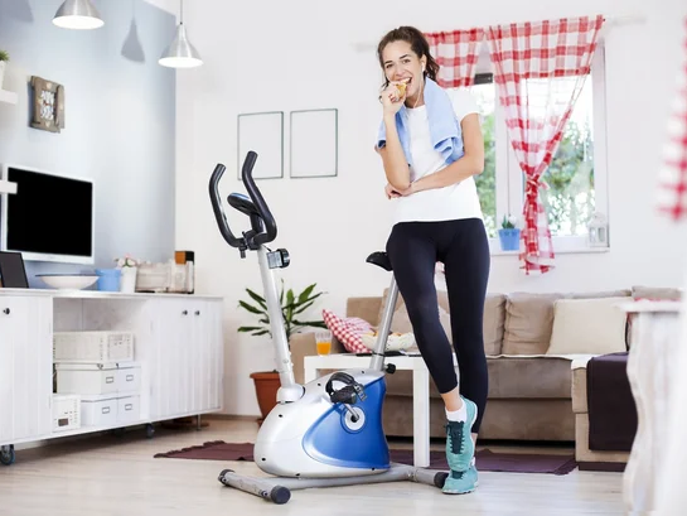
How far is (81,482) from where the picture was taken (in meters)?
3.77

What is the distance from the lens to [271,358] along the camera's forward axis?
20.2ft

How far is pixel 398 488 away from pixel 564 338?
189cm

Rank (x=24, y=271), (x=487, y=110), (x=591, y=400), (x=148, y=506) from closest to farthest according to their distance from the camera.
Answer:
1. (x=148, y=506)
2. (x=591, y=400)
3. (x=24, y=271)
4. (x=487, y=110)

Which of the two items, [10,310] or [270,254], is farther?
[10,310]

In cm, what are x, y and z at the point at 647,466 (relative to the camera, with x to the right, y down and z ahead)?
(52, 36, 174)

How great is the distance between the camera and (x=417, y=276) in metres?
3.25

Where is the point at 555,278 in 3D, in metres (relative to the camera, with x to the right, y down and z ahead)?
(1.17, 0.11, 5.61)

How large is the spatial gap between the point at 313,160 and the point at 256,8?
1.06m

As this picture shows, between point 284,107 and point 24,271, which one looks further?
point 284,107

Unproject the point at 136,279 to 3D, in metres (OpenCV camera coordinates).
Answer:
(-1.14, 0.12, 5.59)

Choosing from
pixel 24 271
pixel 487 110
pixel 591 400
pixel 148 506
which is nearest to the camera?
pixel 148 506

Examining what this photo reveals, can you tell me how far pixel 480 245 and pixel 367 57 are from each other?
9.94ft

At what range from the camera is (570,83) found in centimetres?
558

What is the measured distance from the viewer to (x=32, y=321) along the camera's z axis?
171 inches

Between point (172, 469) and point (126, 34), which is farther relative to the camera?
point (126, 34)

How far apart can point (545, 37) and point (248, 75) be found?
187cm

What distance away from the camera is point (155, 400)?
523cm

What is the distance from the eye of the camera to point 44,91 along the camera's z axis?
5.17 m

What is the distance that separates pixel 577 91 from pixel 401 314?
1566 millimetres

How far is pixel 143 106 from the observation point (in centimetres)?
612

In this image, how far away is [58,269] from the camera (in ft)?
17.2

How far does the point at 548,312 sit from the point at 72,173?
2.63m
